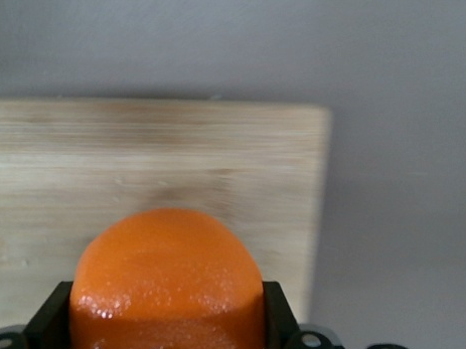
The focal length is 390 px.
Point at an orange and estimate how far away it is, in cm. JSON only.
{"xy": [166, 300], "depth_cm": 11.9}
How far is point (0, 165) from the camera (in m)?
0.202
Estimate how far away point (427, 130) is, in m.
0.232
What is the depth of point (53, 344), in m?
0.132
